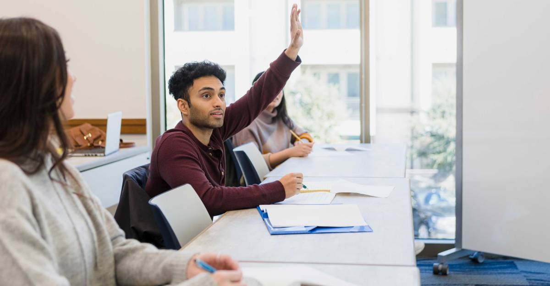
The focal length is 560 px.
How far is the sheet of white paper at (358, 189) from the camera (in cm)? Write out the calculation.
Endpoints: (331, 186), (392, 191)
True size ≈ 25.6 cm
Apparent size = sqrt((392 - 331)^2 + (191 - 186)^2) = 61 px
Depth = focal length * true size / apparent size = 560 * 25.6 / 61 = 235.0 cm
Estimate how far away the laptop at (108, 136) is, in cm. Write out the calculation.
Endpoints: (72, 155), (121, 111)
True size ≈ 41.7 cm
Apparent size = sqrt((121 - 72)^2 + (155 - 111)^2) = 66 px
Depth = focal length * true size / apparent size = 560 * 41.7 / 66 = 353.8 cm
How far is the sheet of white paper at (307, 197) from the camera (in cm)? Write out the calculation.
Endpoints: (278, 202), (331, 202)
True size ≈ 20.4 cm
Apparent size = 331 - 278 = 53 px
Depth = focal length * true size / apparent size = 560 * 20.4 / 53 = 215.5 cm
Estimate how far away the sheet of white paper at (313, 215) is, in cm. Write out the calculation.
Endpoints: (268, 216), (362, 215)
True size ≈ 31.3 cm
Apparent size = sqrt((362 - 268)^2 + (216 - 215)^2) = 94 px
Depth = focal length * true size / apparent size = 560 * 31.3 / 94 = 186.5 cm
